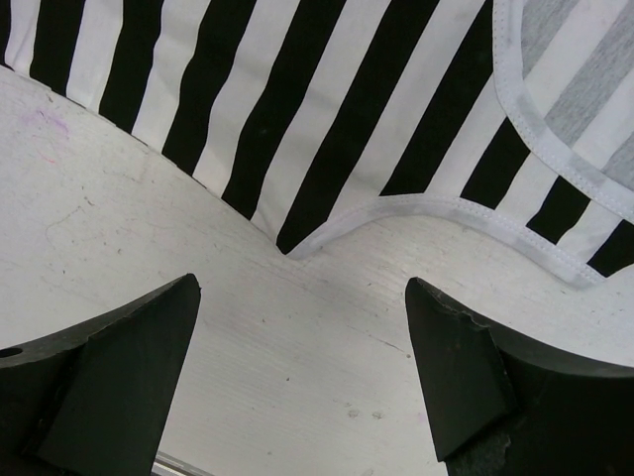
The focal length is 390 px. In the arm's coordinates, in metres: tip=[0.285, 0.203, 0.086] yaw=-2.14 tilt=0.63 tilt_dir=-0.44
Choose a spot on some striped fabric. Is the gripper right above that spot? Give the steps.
Striped fabric: at (331, 116)
Going straight down, the gripper lands at: (318, 241)
Error right in the image ~ 0.007 m
Error up in the image ~ 0.066 m
Image right, in the arm's axes = (cos(yaw), sin(yaw)) = (cos(-2.14), sin(-2.14)) = (-0.539, -0.842)
Image up, in the arm's axes = (-sin(yaw), cos(yaw)) = (0.842, -0.539)
Move = error right * image right + error up * image up = 0.007 * (-0.539, -0.842) + 0.066 * (0.842, -0.539) = (0.052, -0.041) m
Goal = tip + move = (0.285, 0.203) + (0.052, -0.041) = (0.337, 0.162) m
Length of the move = sqrt(0.052**2 + (-0.041)**2) = 0.066 m
Lined up (within 0.02 m)? 0.066 >= 0.02, so no
